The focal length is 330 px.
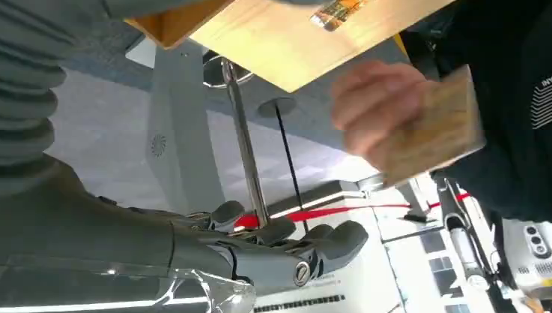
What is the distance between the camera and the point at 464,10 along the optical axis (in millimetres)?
685

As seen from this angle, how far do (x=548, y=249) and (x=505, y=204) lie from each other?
3.565 feet

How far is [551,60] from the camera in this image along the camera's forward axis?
1.722 feet

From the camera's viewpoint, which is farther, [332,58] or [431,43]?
[431,43]

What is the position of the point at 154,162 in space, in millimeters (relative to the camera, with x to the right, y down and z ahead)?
(-483, 24, 1279)

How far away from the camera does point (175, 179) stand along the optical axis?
1182 millimetres

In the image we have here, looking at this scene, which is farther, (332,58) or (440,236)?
(440,236)

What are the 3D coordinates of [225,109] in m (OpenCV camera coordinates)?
(-0.343, -0.312, 2.170)

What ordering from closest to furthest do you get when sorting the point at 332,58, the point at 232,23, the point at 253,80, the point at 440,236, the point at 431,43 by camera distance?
1. the point at 232,23
2. the point at 332,58
3. the point at 431,43
4. the point at 253,80
5. the point at 440,236

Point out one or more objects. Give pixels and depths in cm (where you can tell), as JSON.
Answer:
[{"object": "shirt", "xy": [544, 94], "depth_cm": 52.4}, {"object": "card", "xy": [431, 128]}]

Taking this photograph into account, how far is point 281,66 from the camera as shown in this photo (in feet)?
1.746

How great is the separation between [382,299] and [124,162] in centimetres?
397.8

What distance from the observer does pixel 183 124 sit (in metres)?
1.265

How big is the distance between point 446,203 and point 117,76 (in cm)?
176.8

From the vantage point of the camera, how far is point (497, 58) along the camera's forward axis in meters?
0.588

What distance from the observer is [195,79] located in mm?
1408

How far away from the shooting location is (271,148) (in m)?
3.019

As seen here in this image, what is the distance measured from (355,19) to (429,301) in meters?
5.116
